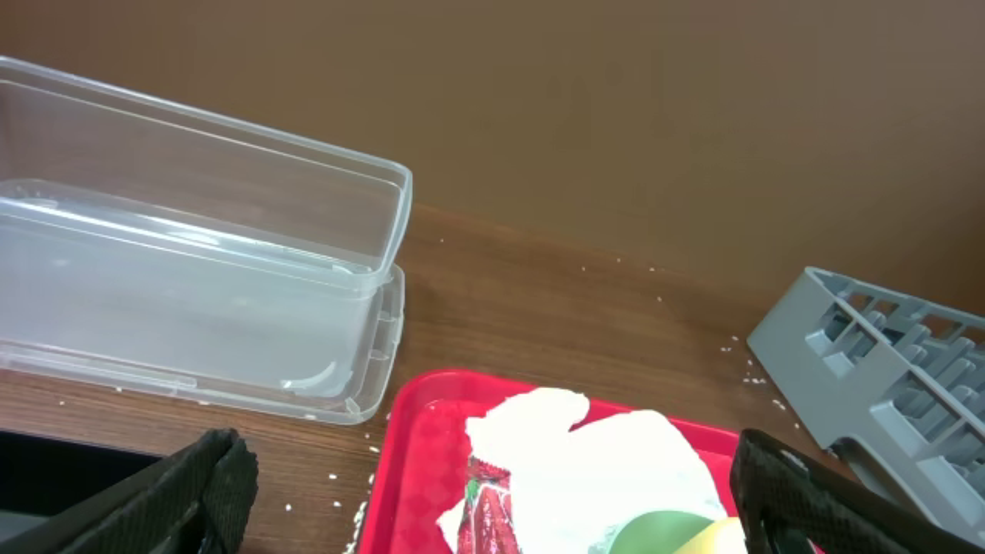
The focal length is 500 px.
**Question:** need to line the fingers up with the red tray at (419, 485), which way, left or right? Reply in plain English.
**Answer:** The side of the gripper that the red tray at (419, 485) is on is the left.

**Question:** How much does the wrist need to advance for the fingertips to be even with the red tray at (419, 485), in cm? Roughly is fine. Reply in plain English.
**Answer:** Looking down the gripper's axis, the fingertips are behind the red tray at (419, 485) by 13 cm.

